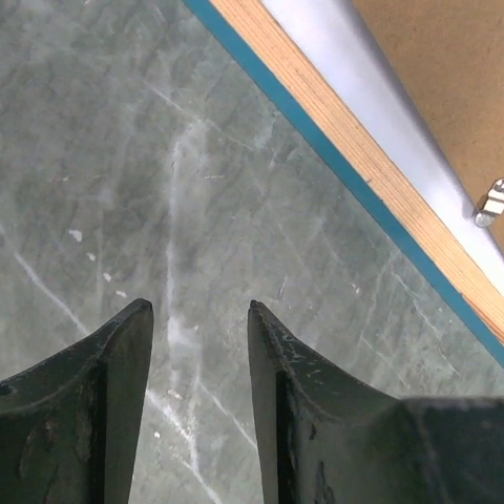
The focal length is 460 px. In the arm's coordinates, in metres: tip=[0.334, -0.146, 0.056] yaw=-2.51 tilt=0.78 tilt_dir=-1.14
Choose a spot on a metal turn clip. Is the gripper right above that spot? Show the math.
Metal turn clip: pixel (492, 202)
Going straight down, the gripper lands at: (182, 282)
Gap right in the image ≈ 0.135 m
Gap up in the image ≈ 0.035 m
Image right, in the arm's axes = (cos(yaw), sin(yaw)) = (cos(-2.51), sin(-2.51)) = (-0.807, -0.590)
Image up, in the arm's axes = (-sin(yaw), cos(yaw)) = (0.590, -0.807)
Move = gap right × image right + gap up × image up = 0.135 × (-0.807, -0.590) + 0.035 × (0.590, -0.807) = (-0.088, -0.108) m
New position = tip + move = (0.334, -0.146) + (-0.088, -0.108) = (0.246, -0.254) m
Length of the move = √((-0.088)² + (-0.108)²) = 0.139 m
Lined up (within 0.02 m)? 0.139 ≥ 0.02, so no
